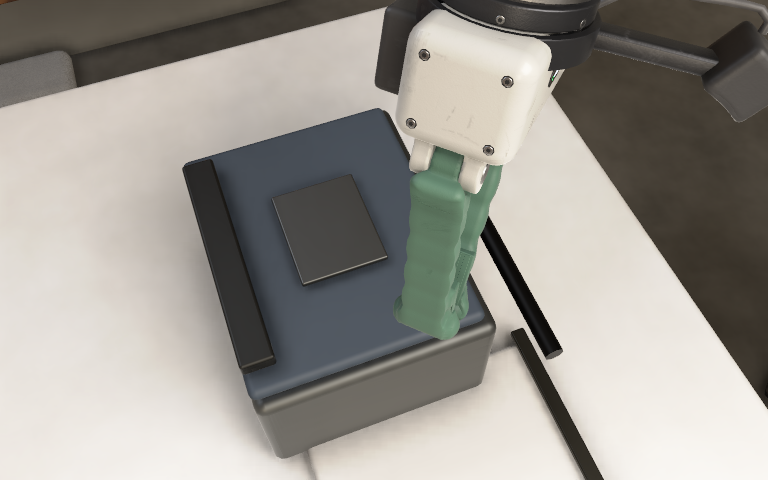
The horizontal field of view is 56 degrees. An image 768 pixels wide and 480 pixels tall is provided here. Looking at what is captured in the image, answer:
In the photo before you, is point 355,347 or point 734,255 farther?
point 734,255

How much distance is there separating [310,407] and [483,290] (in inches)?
10.67

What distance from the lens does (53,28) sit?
196.8 cm

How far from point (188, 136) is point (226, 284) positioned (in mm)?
375

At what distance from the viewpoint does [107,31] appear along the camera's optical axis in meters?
2.035

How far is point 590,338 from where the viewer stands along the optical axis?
0.774 m

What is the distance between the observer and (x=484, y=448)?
0.699m

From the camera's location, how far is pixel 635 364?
75.8cm

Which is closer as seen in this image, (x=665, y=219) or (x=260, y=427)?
(x=260, y=427)

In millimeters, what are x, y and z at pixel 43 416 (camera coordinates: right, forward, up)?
(-344, 736, -178)

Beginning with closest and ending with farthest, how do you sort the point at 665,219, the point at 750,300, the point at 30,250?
the point at 30,250, the point at 750,300, the point at 665,219

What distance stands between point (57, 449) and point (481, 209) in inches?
21.97

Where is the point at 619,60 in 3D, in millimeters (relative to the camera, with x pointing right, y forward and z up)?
(653, 2021, 498)

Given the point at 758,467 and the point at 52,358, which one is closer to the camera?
the point at 758,467

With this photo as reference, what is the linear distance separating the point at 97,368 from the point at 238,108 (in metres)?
0.380

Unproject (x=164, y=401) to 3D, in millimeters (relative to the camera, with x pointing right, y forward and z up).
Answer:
(-224, 743, -165)

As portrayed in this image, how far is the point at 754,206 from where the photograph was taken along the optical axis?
175.1cm

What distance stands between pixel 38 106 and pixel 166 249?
12.00 inches

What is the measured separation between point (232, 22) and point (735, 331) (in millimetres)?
1561

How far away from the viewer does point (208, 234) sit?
64.8 cm

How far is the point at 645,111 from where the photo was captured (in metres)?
1.919

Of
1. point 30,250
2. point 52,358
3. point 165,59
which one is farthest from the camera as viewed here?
point 165,59

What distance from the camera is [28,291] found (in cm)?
81.4
